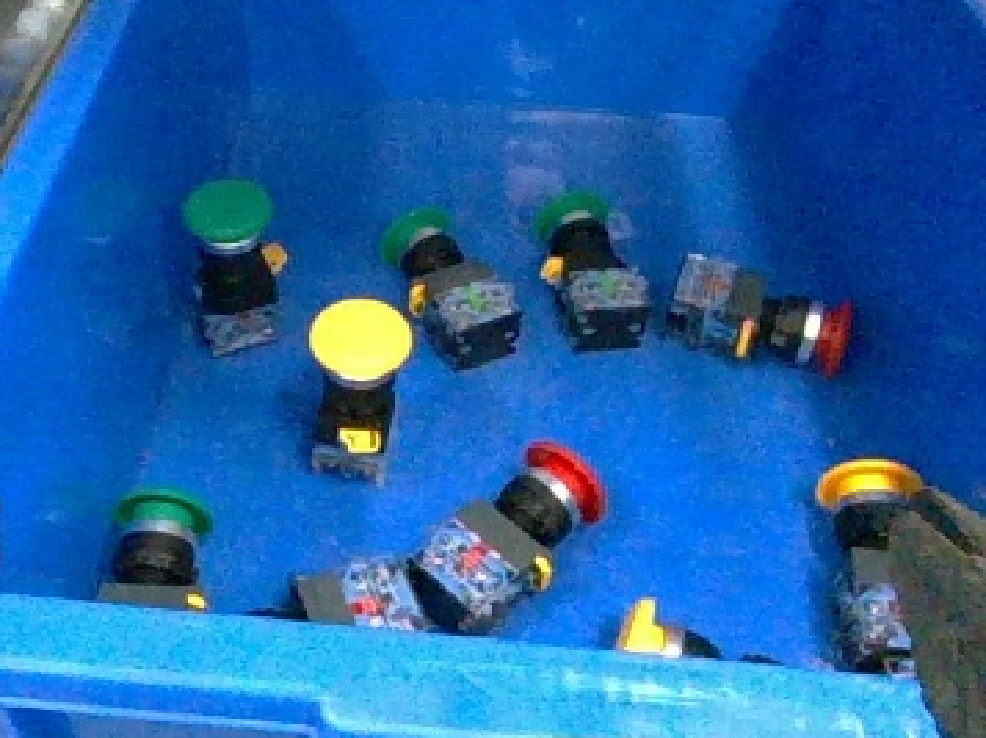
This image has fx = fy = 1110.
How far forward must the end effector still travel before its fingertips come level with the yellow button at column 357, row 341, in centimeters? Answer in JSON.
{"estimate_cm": 28.7}
